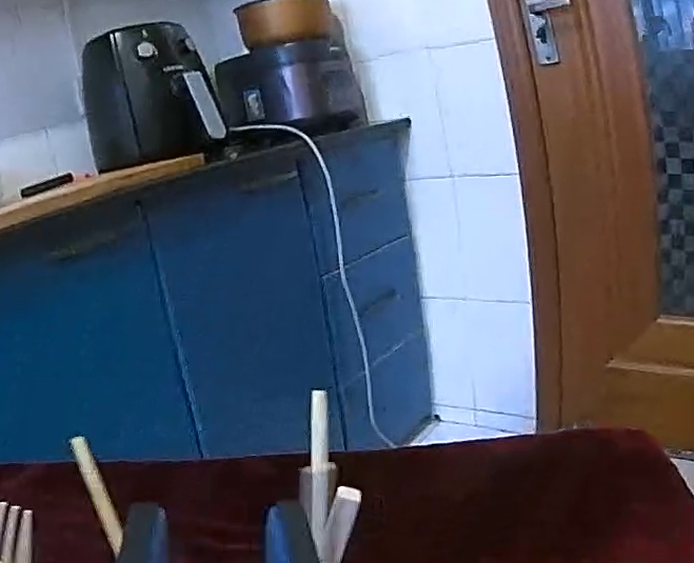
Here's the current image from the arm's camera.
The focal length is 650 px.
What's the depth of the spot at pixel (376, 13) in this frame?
1.45 m
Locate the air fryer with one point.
(142, 97)
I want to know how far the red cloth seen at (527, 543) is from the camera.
0.34 m
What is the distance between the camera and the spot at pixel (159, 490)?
0.45 m
